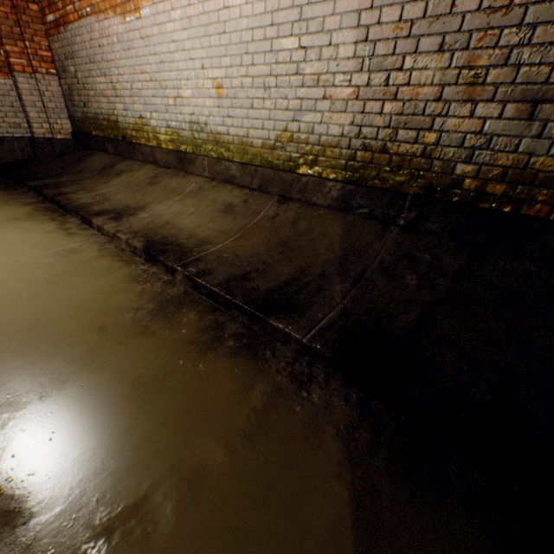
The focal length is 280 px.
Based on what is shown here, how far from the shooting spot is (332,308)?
1.78m

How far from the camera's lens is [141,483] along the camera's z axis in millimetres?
1008

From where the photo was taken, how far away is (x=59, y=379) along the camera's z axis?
1371 millimetres

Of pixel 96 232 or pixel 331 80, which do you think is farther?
pixel 96 232

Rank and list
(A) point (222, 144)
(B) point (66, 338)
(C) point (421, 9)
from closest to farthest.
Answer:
(B) point (66, 338) → (C) point (421, 9) → (A) point (222, 144)

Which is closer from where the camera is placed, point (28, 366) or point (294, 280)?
point (28, 366)

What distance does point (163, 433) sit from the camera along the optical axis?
46.1 inches

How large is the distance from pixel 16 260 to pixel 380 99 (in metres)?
3.30

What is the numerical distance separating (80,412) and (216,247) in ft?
5.13

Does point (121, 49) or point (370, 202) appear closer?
point (370, 202)

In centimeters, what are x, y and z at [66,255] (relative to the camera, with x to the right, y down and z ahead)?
(-191, -19, 251)

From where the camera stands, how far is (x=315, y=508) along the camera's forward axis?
3.19ft

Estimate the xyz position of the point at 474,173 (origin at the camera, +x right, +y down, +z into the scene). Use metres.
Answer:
(1.41, -0.73, 1.97)

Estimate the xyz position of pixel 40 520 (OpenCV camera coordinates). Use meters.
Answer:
(-0.77, 0.79, 0.90)

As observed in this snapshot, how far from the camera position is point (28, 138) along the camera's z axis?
5.64 metres

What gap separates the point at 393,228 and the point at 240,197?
5.44 ft

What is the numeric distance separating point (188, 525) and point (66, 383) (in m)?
0.91

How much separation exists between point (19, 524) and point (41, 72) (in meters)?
7.36

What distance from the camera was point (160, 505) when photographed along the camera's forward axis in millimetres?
954

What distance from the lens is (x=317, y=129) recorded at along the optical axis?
8.46 ft

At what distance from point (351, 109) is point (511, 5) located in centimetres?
104

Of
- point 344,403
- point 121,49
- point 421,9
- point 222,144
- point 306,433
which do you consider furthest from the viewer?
point 121,49

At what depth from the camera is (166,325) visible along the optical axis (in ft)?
5.78
